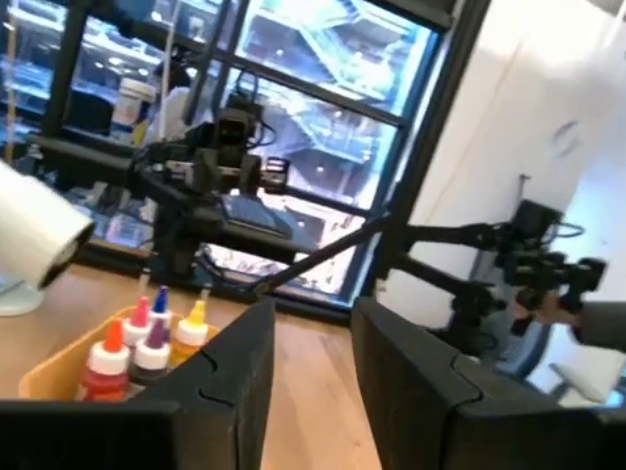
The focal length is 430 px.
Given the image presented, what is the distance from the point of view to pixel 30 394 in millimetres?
271

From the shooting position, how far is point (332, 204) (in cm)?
352.6

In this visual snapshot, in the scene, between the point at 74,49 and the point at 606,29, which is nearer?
the point at 74,49

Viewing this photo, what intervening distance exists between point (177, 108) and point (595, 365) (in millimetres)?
2196

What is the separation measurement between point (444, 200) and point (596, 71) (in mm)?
1091

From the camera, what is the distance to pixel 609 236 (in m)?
2.801

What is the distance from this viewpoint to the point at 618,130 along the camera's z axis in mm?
2674

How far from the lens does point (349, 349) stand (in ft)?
2.436

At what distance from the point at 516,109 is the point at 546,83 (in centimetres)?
20.7

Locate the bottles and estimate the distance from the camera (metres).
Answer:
(147,339), 0.333 metres

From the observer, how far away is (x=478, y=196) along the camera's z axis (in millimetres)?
2865

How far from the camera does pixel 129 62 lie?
171.6cm

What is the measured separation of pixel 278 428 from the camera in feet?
1.490

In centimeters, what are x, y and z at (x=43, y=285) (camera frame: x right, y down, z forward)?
(-32.6, 6.1, 48.4)

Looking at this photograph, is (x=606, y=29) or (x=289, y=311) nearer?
(x=289, y=311)

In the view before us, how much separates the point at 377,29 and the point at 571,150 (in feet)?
4.991

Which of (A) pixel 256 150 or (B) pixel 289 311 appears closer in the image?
(A) pixel 256 150

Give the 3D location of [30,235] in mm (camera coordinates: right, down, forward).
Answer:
(-317, 1, 447)
